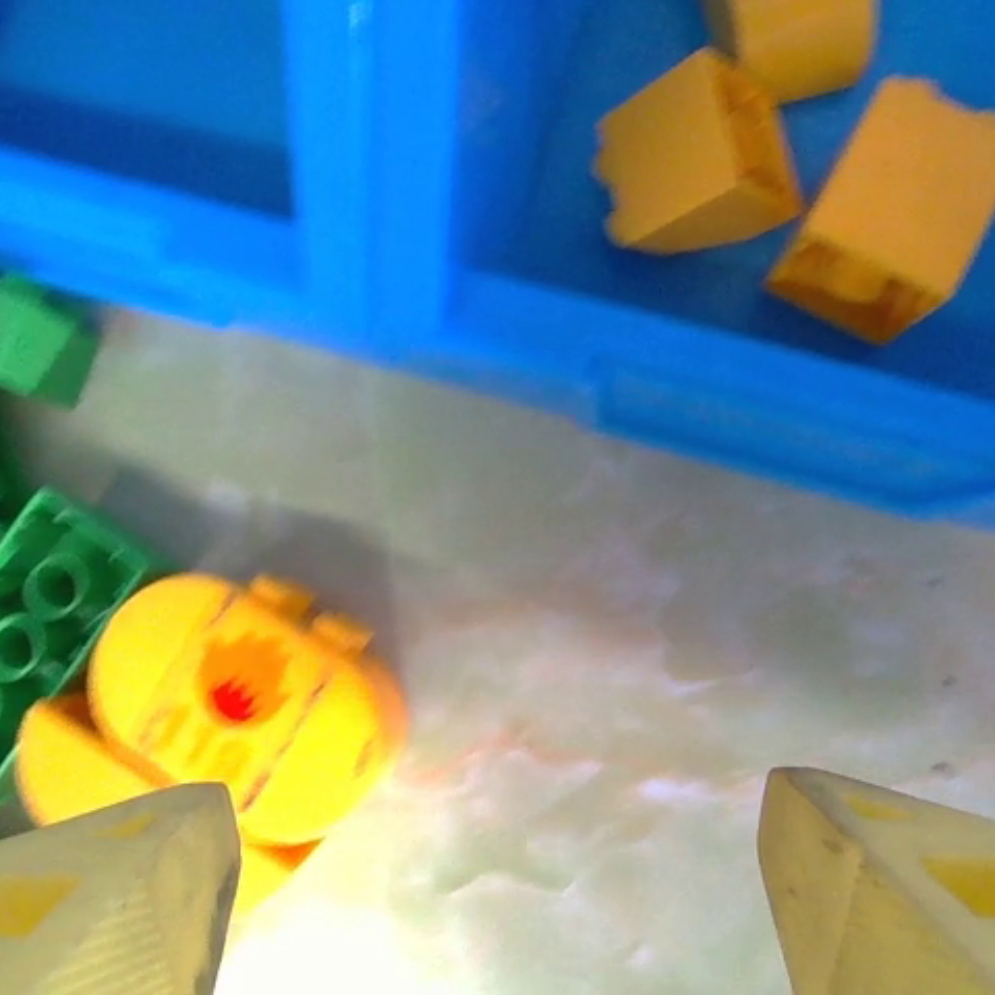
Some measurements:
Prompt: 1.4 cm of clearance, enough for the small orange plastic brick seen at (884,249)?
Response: No.

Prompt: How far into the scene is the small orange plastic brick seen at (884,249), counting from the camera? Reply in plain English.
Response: The camera is separated from the small orange plastic brick seen at (884,249) by 16.1 cm.

